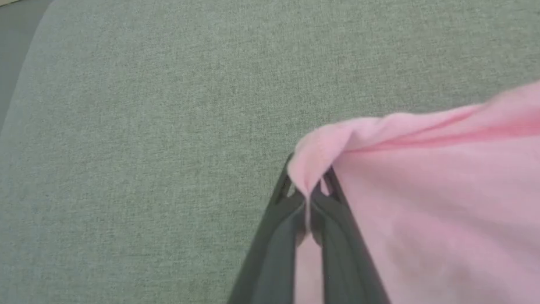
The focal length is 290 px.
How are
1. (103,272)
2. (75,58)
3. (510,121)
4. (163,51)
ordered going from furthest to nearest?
(75,58) → (163,51) → (103,272) → (510,121)

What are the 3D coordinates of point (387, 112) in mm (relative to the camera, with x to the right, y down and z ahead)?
(63, -21, 145)

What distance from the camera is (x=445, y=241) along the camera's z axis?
121 millimetres

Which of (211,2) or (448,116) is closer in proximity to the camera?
(448,116)

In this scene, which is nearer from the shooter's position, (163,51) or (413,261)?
(413,261)

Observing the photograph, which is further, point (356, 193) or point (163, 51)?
point (163, 51)

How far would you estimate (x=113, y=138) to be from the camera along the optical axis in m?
0.199

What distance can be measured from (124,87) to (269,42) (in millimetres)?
110

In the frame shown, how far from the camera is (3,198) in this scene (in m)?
0.226

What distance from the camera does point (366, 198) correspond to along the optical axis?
0.442 feet

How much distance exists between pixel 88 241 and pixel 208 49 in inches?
5.62

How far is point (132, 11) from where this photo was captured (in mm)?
233

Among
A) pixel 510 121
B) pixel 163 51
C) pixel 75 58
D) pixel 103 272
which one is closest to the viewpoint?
pixel 510 121

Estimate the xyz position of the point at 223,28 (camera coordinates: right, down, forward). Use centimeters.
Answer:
(-3.2, -8.6, 19.6)

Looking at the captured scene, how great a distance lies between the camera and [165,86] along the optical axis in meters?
0.195

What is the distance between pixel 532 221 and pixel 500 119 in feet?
0.156

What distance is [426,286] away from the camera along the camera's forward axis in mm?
120

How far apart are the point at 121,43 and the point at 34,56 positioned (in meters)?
0.120

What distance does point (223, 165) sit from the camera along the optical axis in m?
0.166

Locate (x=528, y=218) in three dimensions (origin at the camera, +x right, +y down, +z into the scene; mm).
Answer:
(112, 30, 112)

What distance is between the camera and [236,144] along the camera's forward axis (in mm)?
167

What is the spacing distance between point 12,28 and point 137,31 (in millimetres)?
1024

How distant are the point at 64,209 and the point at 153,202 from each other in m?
0.071
